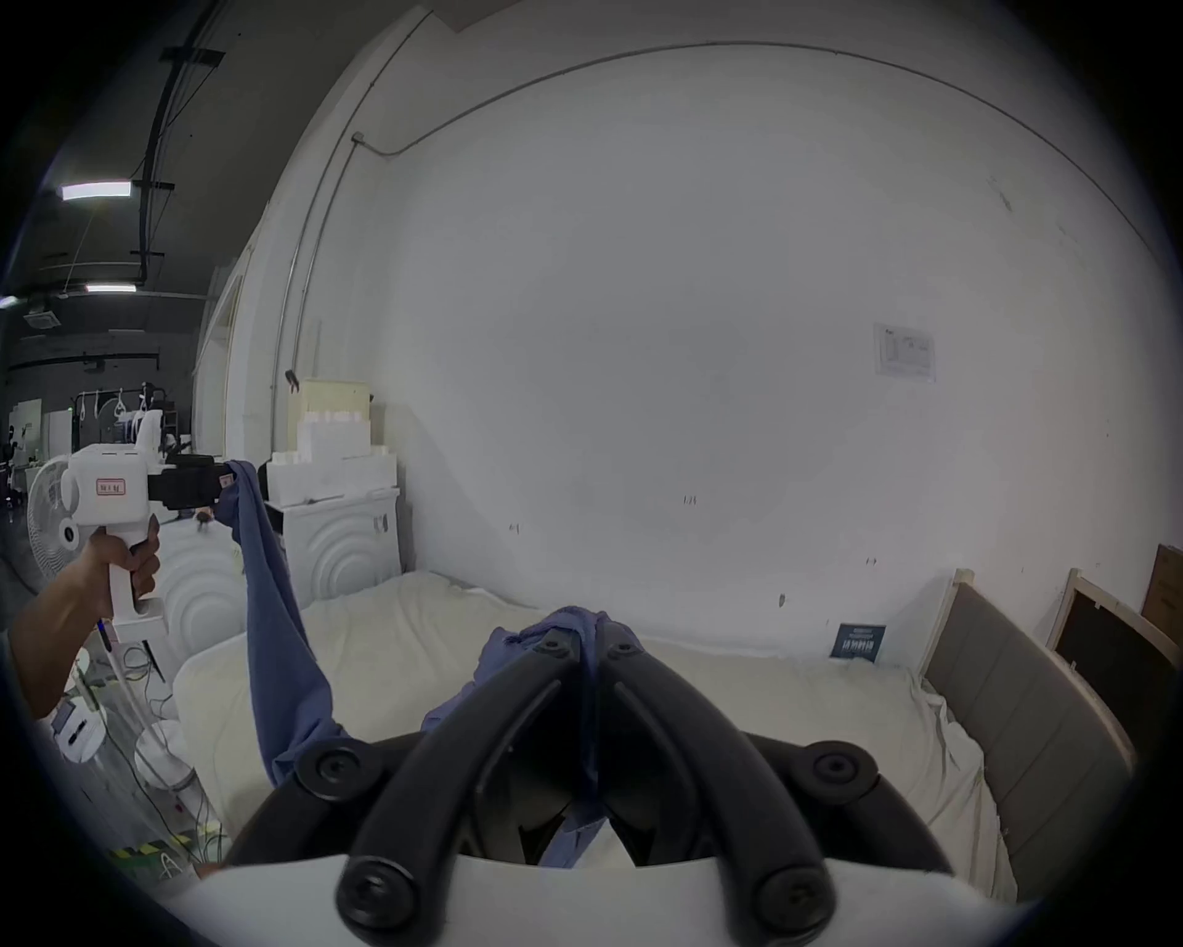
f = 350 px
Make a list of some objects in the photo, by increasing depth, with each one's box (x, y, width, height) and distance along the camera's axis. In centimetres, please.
1. dark blue sign: [831, 623, 54, 40]; 85.7 cm
2. white foam block: [267, 448, 130, 59]; 98.4 cm
3. white plastic cabinet: [282, 488, 118, 121]; 113.6 cm
4. white foam block: [296, 412, 75, 50]; 117.9 cm
5. yellow box: [287, 379, 83, 71]; 117.9 cm

